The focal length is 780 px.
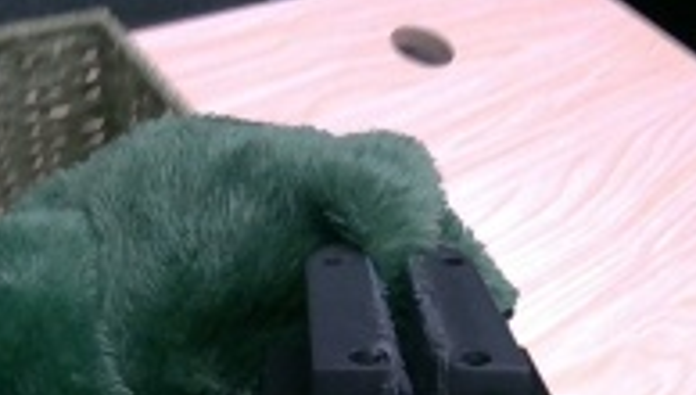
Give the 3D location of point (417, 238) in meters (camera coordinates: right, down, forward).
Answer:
(0.009, 0.006, 0.107)

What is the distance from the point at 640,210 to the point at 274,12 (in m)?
0.29

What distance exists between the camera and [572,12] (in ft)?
2.29

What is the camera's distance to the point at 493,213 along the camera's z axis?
484 mm

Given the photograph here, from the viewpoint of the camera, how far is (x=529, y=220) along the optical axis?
487mm

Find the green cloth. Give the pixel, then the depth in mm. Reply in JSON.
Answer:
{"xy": [148, 296], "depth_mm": 108}

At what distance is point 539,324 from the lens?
42.8cm

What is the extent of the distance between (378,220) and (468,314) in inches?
0.98

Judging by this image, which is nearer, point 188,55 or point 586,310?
point 586,310

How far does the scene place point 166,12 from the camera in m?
1.72

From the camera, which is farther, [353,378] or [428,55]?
[428,55]

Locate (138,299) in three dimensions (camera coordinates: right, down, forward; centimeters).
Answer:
(-2.9, 1.4, 10.7)

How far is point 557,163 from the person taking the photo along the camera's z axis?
53.8 centimetres

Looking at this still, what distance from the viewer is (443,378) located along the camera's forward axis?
7.8 cm

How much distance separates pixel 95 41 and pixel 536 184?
0.30 meters

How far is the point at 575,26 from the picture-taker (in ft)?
2.23

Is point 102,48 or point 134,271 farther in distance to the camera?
point 102,48

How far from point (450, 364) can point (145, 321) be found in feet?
0.16
